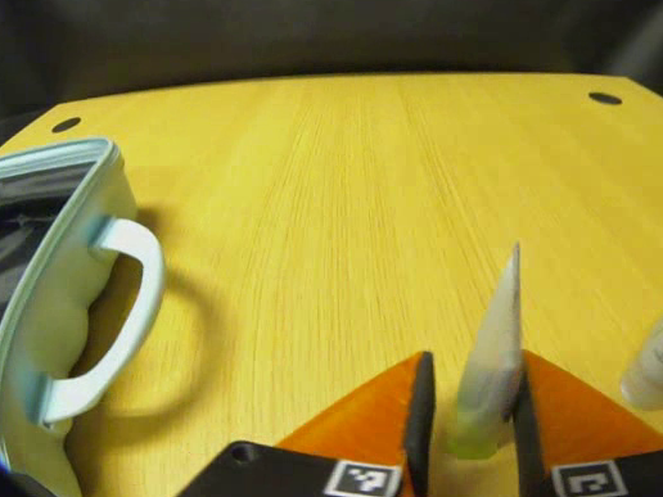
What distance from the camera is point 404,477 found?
0.082 meters

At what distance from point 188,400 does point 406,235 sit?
20.2cm

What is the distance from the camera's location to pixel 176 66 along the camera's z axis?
582mm

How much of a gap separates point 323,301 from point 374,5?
1.638 feet

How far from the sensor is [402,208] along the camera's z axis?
1.074ft

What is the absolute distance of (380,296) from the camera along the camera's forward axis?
0.260 metres

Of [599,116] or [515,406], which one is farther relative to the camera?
[599,116]

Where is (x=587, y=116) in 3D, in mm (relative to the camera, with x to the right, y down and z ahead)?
(330, -195, 433)

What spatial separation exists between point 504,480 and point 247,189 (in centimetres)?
32.0

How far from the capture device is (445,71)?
58.5 centimetres

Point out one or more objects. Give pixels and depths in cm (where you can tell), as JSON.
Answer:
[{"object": "suitcase", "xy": [43, 280]}, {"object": "small tube", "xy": [492, 355]}, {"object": "counter", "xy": [377, 190], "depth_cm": 34.9}]

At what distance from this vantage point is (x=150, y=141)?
46.5 cm

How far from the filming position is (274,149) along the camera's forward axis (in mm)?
422

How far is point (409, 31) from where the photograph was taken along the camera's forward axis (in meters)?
0.534

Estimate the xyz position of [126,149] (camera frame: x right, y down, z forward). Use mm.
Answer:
(-266, -119, 457)

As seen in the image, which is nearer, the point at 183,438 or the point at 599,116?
the point at 183,438

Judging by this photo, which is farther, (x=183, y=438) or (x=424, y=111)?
(x=424, y=111)

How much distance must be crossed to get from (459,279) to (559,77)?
536 millimetres
